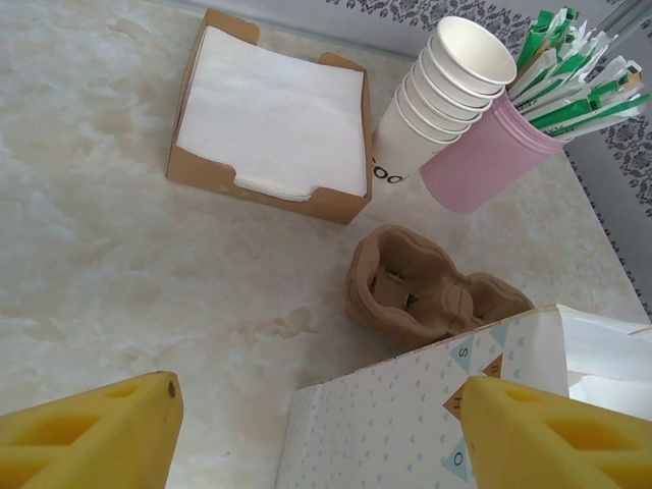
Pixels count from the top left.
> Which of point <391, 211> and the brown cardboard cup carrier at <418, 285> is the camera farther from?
Point <391, 211> is more distant.
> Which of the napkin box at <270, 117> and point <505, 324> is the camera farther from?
The napkin box at <270, 117> is more distant.
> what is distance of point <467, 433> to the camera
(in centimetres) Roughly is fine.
The camera is 9 cm from point <467, 433>.
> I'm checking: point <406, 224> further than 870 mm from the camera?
No.
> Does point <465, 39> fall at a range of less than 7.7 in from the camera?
No.
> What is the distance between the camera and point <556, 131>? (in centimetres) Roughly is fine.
Approximately 43 cm.
